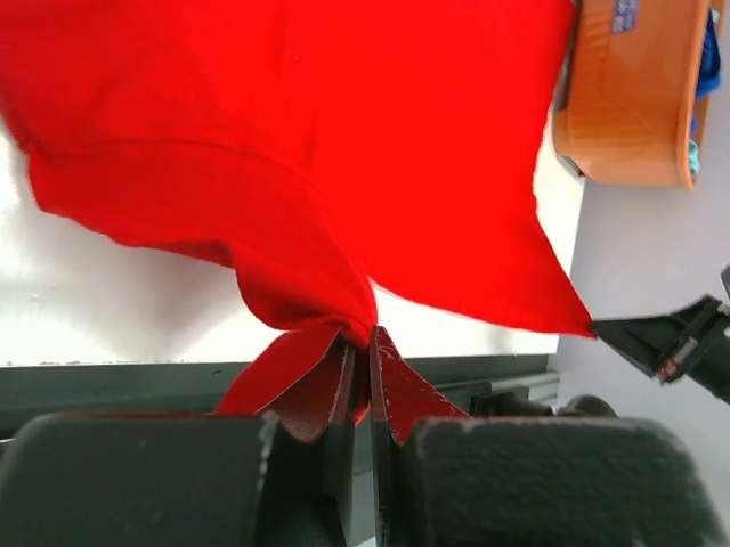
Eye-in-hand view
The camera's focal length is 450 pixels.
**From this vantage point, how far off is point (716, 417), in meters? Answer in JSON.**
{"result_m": 0.712}

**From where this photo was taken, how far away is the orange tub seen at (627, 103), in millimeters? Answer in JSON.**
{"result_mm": 575}

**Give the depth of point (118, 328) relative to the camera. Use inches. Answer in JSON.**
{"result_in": 8.7}

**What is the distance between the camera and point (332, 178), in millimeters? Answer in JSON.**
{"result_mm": 296}

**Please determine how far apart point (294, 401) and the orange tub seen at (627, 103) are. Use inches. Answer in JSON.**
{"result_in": 26.0}

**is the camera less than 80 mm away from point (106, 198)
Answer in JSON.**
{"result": false}

